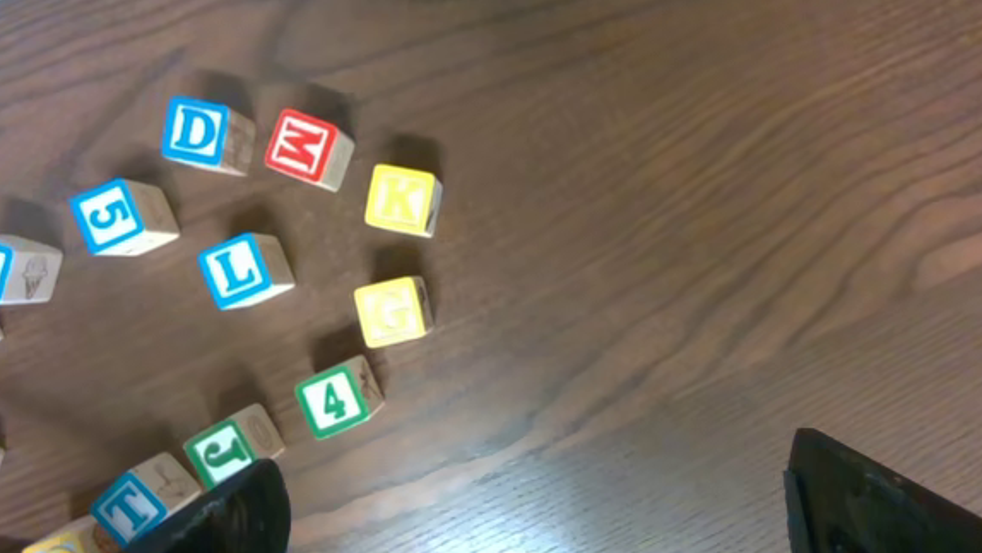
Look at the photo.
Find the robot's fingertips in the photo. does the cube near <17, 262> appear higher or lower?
higher

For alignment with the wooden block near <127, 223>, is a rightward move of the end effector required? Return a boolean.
false

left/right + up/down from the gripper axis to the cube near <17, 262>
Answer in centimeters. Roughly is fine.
left: 26 / down: 3

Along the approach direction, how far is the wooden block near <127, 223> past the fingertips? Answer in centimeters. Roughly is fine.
19

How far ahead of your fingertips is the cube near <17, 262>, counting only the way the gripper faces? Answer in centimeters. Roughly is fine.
18

